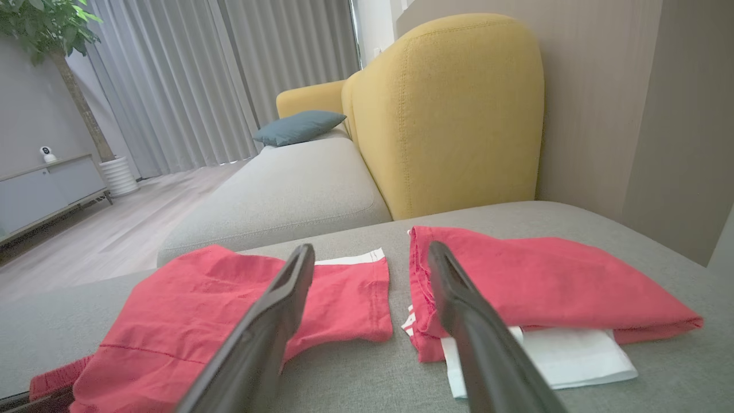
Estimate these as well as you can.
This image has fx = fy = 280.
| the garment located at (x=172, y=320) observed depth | 22 cm |
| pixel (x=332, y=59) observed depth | 332 cm |
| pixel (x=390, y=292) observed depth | 30 cm |
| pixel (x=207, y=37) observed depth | 306 cm |
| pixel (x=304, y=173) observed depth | 88 cm |
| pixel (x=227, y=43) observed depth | 311 cm |
